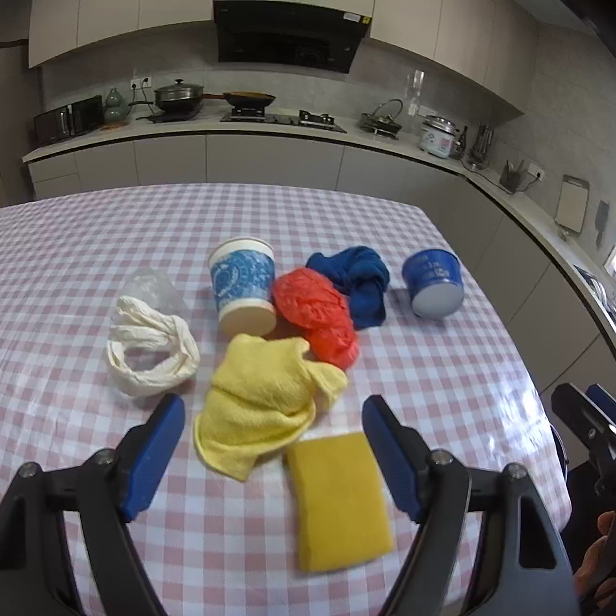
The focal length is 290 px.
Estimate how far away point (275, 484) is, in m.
0.186
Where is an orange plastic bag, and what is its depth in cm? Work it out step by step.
Location: (318, 315)
Opposite edges: (284, 274), (356, 359)
Size in pixels = √((356 − 284)² + (359 − 274)²) = 111 px
True size ≈ 9.7 cm
Depth = focal length × true size ÷ size in pixels = 290 × 9.7 ÷ 111 = 25.3 cm
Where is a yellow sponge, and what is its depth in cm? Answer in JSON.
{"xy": [338, 500], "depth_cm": 16.1}
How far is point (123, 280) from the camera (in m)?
0.314
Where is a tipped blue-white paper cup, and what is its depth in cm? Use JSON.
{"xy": [243, 292], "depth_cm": 24.0}
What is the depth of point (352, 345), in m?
0.239
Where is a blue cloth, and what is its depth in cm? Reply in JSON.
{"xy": [362, 282], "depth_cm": 29.8}
